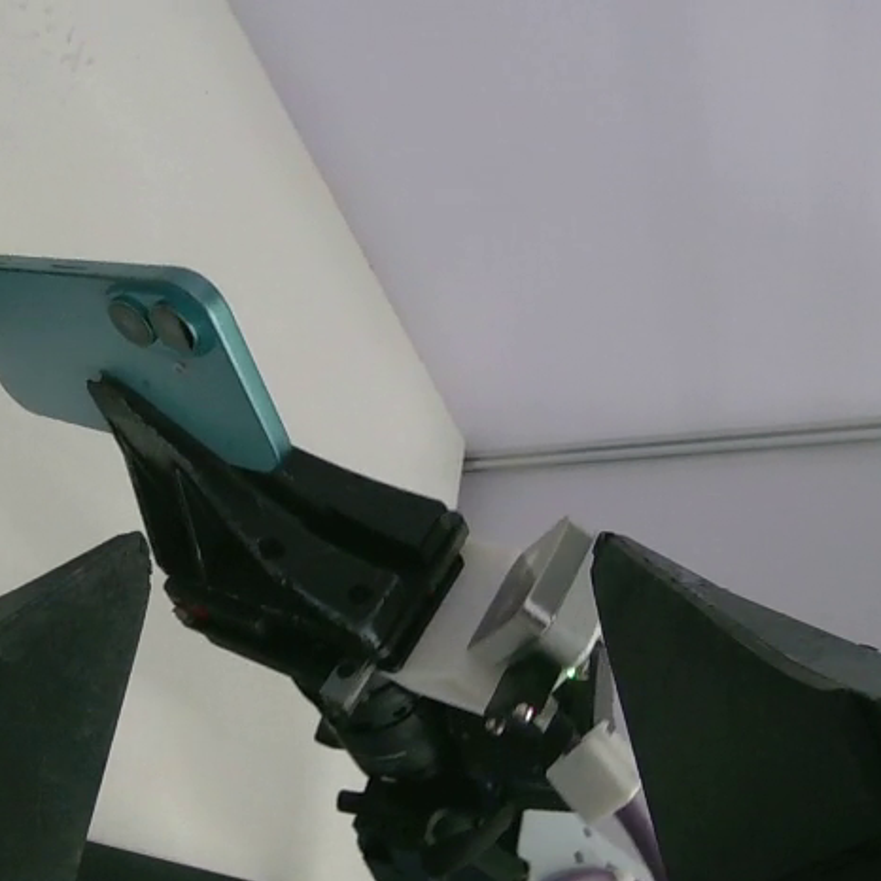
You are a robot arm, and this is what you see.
<question>Along the gripper's forward direction, how far do the fingertips have left to the phone at x=53, y=326? (in inches) Tell me briefly.</question>
<answer>3.8 inches ahead.</answer>
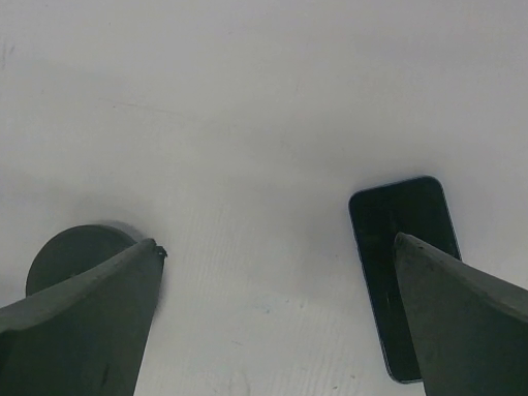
<question>Along the gripper's forward direction, how far do the fingertips have left to the phone at x=409, y=207? (in inches) Tell me briefly.</question>
<answer>4.2 inches ahead.</answer>
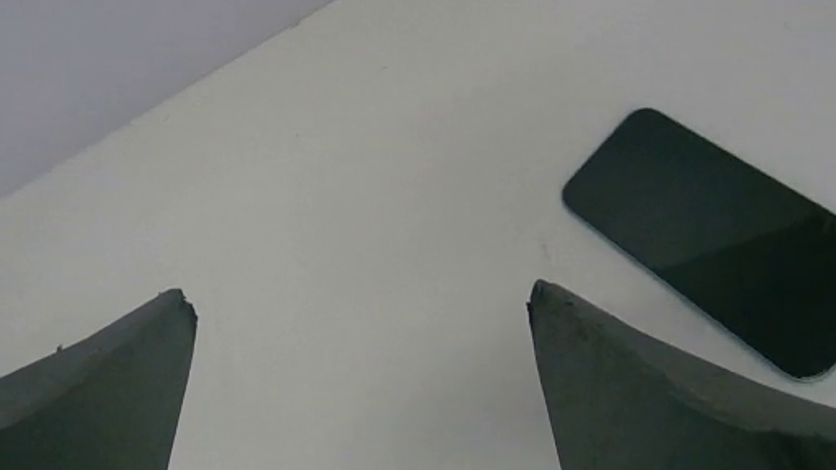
<question>Along the gripper's forward direction, how far do the fingertips have left to the phone at x=784, y=273? (in inches) Tell me briefly.</question>
<answer>3.3 inches ahead.</answer>
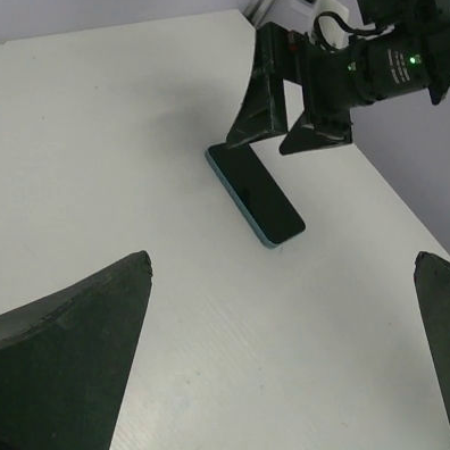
<question>Along the gripper's forward direction, how far do the fingertips have left to the phone at x=273, y=216? (in inches) Tell me briefly.</question>
<answer>10.1 inches ahead.</answer>
